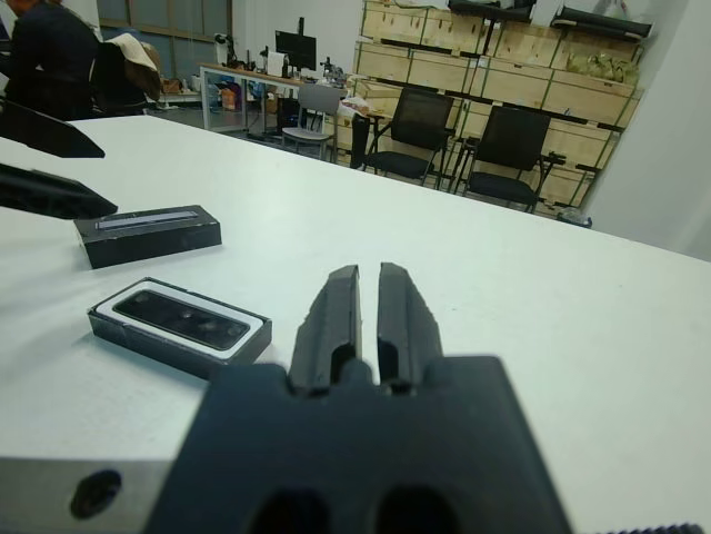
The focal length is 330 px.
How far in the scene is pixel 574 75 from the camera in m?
2.40

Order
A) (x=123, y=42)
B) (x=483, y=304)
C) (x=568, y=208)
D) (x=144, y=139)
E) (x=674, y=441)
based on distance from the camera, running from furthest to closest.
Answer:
(x=568, y=208)
(x=123, y=42)
(x=144, y=139)
(x=483, y=304)
(x=674, y=441)

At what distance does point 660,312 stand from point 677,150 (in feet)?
7.69

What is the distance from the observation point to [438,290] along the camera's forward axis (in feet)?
1.17

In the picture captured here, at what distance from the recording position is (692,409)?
264 millimetres

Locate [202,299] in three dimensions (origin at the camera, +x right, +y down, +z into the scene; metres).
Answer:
(-0.122, 0.011, 0.244)

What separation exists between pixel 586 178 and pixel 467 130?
102.2 centimetres

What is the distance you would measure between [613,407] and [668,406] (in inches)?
2.22

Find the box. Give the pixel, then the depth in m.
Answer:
(177, 323), 0.220 m

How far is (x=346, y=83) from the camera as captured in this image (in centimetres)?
340.2

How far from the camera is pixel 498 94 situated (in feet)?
8.66

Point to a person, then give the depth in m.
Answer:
[38, 62], 1.544 m

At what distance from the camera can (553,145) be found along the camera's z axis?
2603 millimetres

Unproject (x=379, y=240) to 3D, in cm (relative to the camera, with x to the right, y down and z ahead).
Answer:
(1.6, -5.9, 43.6)

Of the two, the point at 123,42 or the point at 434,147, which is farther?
the point at 434,147

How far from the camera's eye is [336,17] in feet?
12.18

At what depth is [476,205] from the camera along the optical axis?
2.107ft

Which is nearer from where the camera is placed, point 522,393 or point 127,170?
point 522,393

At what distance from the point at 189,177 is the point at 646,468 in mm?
629
